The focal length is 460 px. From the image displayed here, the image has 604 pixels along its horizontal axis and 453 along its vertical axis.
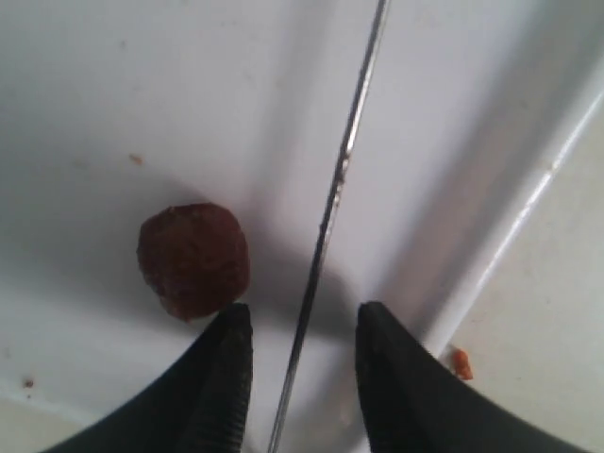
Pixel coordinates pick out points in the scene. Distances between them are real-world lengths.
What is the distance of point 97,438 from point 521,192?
10.2 cm

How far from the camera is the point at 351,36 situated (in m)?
0.10

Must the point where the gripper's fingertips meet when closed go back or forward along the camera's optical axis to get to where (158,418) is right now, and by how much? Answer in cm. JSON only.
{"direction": "back", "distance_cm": 4.9}

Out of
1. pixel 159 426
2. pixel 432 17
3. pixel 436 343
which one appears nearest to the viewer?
pixel 159 426

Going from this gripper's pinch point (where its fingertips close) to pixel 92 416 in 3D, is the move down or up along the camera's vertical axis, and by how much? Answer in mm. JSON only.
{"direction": "down", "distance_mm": 28}

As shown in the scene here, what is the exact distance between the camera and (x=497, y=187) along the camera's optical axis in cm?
11.0

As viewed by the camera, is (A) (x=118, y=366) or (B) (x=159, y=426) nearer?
(B) (x=159, y=426)

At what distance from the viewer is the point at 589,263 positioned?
12.1 centimetres

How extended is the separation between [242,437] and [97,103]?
3.18 inches

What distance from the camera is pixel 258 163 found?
114 millimetres

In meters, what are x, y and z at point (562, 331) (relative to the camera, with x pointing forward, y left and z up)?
(0.128, -0.071, -0.034)

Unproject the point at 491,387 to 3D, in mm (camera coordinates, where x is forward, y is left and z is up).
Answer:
(134, -54, -51)

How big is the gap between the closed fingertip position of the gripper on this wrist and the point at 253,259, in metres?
0.03

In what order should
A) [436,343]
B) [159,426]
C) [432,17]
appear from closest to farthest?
[159,426] → [432,17] → [436,343]

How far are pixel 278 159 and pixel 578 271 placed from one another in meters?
0.08

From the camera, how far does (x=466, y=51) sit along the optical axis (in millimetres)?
105

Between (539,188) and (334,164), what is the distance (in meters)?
0.05

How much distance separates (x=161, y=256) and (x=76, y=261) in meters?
0.04

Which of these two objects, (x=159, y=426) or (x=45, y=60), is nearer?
(x=159, y=426)

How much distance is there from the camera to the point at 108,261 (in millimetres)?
123

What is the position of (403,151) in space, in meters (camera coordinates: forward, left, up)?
(0.113, -0.025, 0.014)

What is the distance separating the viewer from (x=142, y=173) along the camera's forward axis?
4.55 inches

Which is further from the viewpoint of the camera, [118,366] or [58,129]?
[118,366]

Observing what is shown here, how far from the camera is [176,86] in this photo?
0.11m

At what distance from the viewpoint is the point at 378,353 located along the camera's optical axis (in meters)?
0.09

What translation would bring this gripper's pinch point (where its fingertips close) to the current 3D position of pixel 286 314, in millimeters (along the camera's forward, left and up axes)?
(7, 5, 5)

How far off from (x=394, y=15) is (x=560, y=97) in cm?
4.1
